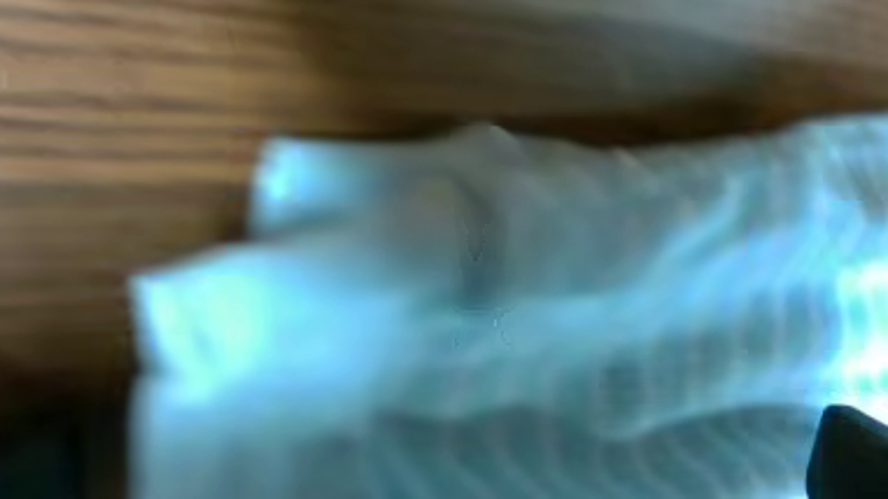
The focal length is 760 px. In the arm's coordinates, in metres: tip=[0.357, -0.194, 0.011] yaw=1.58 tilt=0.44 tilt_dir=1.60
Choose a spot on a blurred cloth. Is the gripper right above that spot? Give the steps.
Blurred cloth: at (639, 334)
Going straight down, the gripper lands at: (402, 374)
Offset right in the image ~ 0.044 m
Offset up in the image ~ -0.008 m, after correcting for the viewing angle (in raw pixels, the point is above the landing spot)
Image right, in the arm's axes = (cos(yaw), sin(yaw)) = (cos(1.58), sin(1.58)) = (-0.009, 1.000)
Image up, in the arm's axes = (-sin(yaw), cos(yaw)) = (-1.000, -0.009)
Move = offset right * image right + offset up * image up = 0.044 * (-0.009, 1.000) + (-0.008) * (-1.000, -0.009) = (0.008, 0.044) m
New position = tip + move = (0.357, -0.194) + (0.008, 0.044) = (0.365, -0.150) m
Length of the move = sqrt(0.008**2 + 0.044**2) = 0.045 m
Lined up (within 0.02 m)? 0.045 >= 0.02, so no
